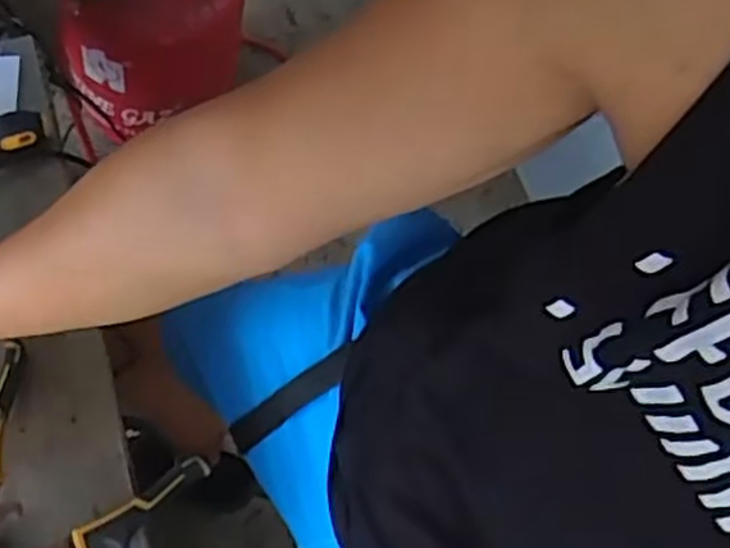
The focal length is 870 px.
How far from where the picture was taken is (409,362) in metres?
0.565

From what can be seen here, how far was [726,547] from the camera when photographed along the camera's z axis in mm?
387

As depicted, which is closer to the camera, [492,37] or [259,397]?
[492,37]

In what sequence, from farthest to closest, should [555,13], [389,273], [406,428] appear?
[389,273]
[406,428]
[555,13]

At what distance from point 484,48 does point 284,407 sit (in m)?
0.412

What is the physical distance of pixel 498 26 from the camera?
0.973 ft

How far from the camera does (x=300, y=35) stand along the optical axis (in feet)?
5.802

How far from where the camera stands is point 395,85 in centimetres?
33.5

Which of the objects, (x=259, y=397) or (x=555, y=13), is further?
(x=259, y=397)

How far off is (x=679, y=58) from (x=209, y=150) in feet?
0.717

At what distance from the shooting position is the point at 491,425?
1.592 ft

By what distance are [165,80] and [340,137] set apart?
3.419 ft

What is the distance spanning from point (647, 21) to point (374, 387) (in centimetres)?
36.1

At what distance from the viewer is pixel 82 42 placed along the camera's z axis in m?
1.226

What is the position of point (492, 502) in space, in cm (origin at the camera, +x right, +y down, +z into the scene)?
(6.5, 12.2, 50.5)

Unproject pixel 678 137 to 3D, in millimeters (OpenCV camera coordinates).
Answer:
(92, -42, 283)

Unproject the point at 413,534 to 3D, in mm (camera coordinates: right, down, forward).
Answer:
(26, 158, 563)

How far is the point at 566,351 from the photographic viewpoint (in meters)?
0.390

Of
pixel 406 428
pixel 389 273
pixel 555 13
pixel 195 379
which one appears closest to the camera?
pixel 555 13

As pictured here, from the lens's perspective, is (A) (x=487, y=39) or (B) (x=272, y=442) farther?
(B) (x=272, y=442)

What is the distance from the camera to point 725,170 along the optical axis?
27.7 centimetres

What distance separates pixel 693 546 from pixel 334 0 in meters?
1.590
